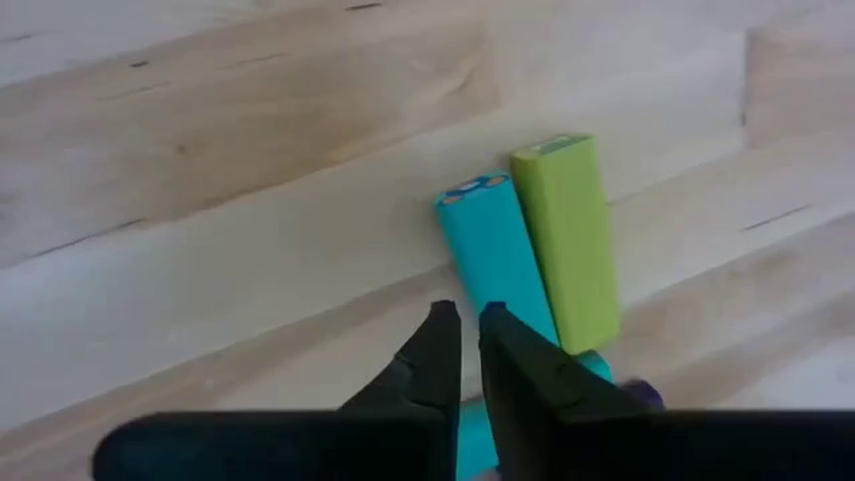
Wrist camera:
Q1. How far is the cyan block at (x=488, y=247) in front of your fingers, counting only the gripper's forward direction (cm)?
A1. 3.1 cm

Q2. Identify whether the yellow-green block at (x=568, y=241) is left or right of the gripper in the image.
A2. right

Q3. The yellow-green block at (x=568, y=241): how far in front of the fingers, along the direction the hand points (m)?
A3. 0.039 m

